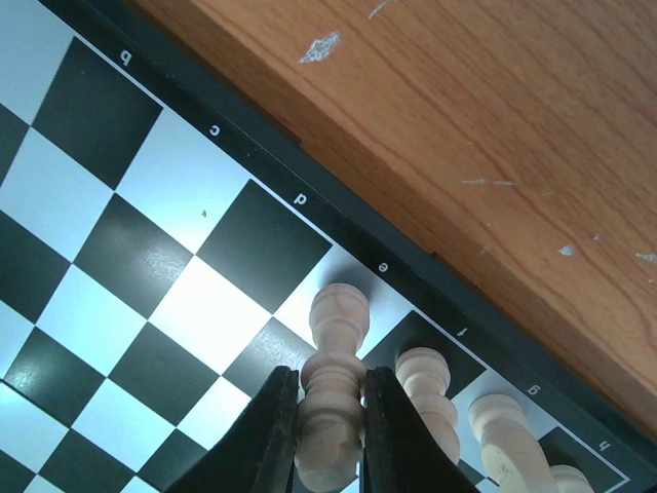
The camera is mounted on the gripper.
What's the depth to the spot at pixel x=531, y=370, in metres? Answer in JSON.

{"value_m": 0.125}

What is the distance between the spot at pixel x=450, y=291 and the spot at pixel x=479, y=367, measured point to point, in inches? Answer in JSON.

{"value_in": 1.1}

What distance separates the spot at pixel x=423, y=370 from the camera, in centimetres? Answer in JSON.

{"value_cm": 12.0}

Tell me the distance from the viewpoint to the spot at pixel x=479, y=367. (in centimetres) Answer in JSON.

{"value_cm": 12.7}

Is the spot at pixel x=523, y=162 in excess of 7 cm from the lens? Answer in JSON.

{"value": true}

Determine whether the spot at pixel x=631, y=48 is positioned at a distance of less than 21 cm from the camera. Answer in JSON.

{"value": true}

